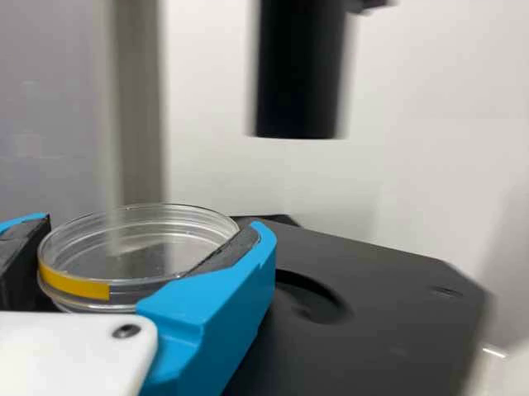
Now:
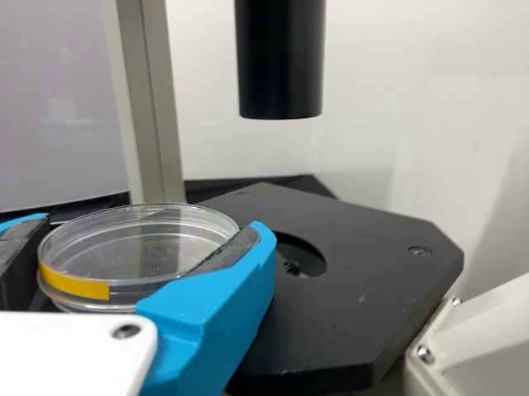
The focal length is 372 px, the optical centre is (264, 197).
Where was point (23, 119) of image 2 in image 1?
out of view
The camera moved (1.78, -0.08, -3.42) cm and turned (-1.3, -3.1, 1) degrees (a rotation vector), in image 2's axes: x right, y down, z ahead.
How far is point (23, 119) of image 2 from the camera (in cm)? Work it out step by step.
In image 1: out of view, so can't triangulate
Depth ≈ 39.5 cm
